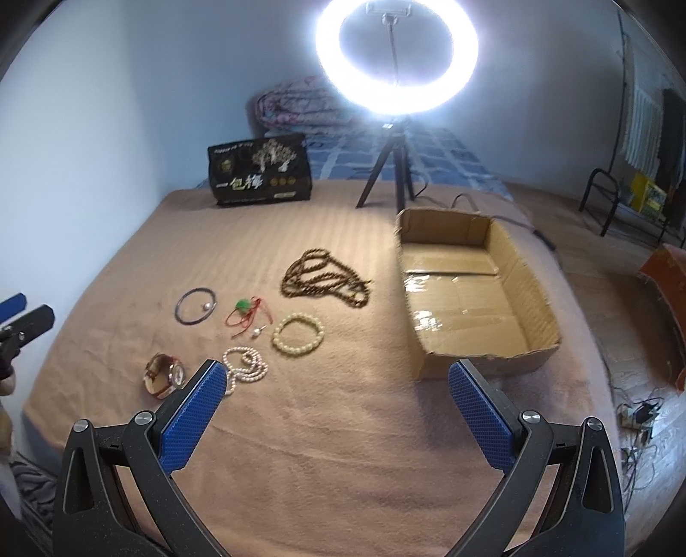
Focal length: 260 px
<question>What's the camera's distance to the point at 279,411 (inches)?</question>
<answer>It's roughly 9.6 in from the lens.</answer>
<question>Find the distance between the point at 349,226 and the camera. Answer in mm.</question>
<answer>Approximately 481 mm.</answer>
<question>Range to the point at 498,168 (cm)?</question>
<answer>About 145.4 cm.</answer>
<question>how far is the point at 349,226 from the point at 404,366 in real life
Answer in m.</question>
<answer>Best guess: 0.290 m.</answer>
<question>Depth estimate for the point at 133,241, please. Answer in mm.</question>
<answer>Looks like 514 mm.</answer>
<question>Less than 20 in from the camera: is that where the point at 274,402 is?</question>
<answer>yes</answer>
